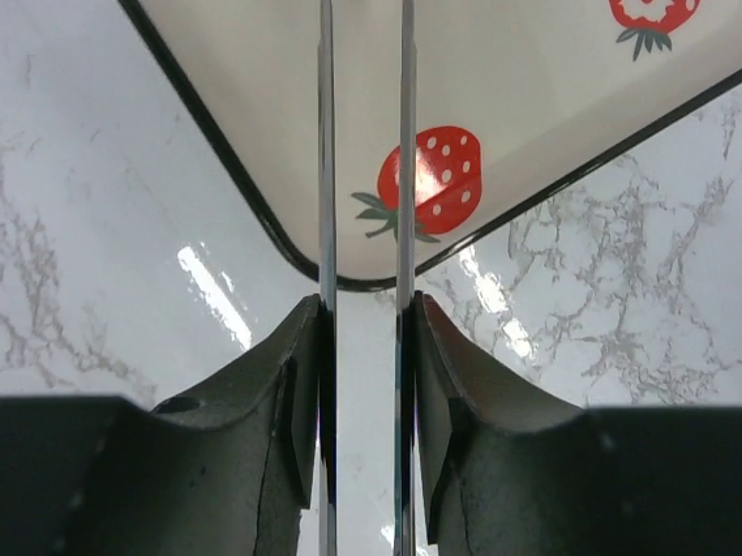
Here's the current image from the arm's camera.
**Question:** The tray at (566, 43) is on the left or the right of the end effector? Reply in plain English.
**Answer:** From the hand's current position, the tray at (566, 43) is to the right.

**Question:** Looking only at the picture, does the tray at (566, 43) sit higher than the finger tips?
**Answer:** Yes.

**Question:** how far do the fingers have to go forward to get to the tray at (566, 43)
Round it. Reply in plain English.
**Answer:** The along-axis distance from the fingertips to the tray at (566, 43) works out to 13 cm.

